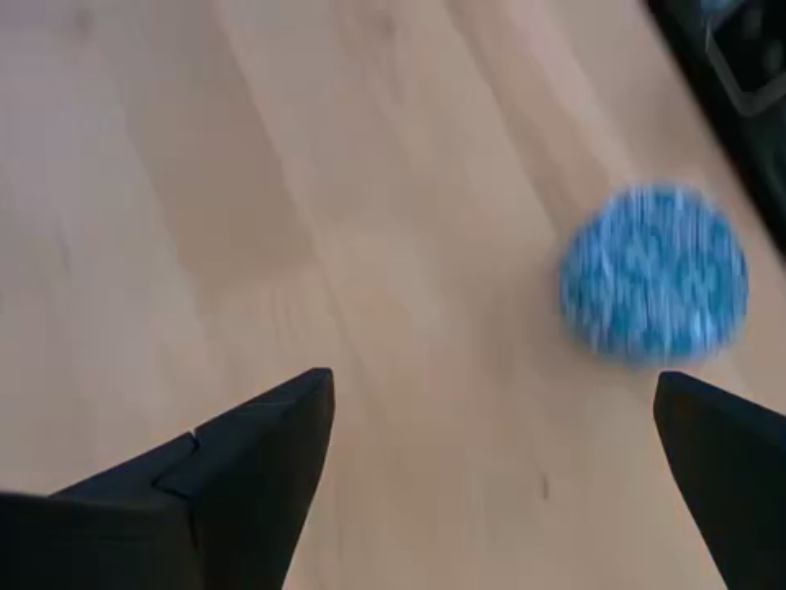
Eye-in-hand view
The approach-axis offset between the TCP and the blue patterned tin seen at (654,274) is 6.9 centimeters.
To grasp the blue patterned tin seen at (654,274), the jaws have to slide right.
